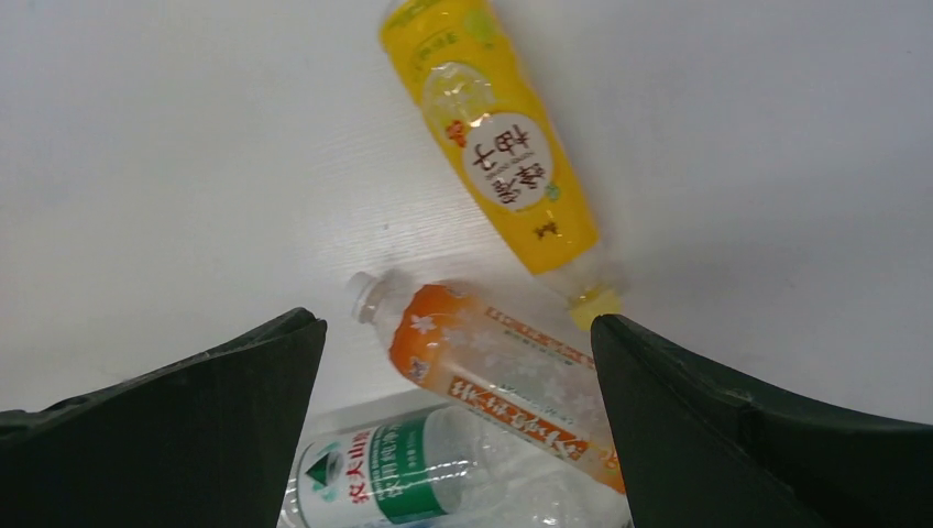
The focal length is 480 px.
Moving straight along its axis, the tool tip reaches the level of the yellow bottle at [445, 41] after 16.8 cm.
